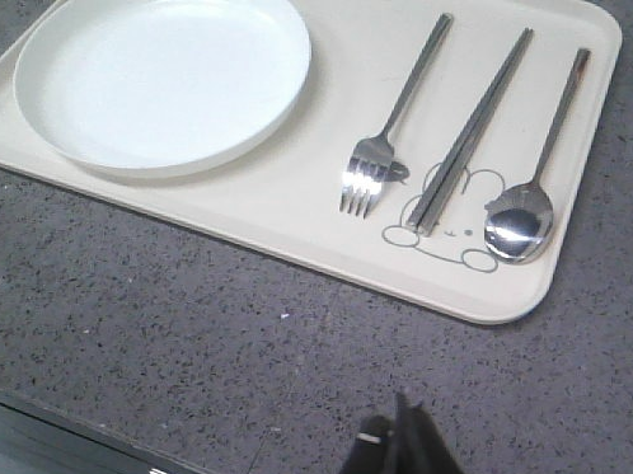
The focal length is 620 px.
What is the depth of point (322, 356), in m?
0.319
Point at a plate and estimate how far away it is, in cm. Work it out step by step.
Location: (139, 88)
Endpoints: (14, 88), (300, 88)
Size in pixels = 300 - 14 = 286 px
Actual size ~ 17.6 cm
Depth = focal length * actual size / size in pixels = 620 * 17.6 / 286 = 38.2 cm
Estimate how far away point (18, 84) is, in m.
0.393
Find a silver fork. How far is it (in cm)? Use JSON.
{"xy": [373, 165], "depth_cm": 37.6}
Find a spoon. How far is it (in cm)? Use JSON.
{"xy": [520, 219], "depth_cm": 35.0}
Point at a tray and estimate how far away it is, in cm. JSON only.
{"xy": [268, 202], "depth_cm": 36.5}
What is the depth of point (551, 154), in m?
0.384
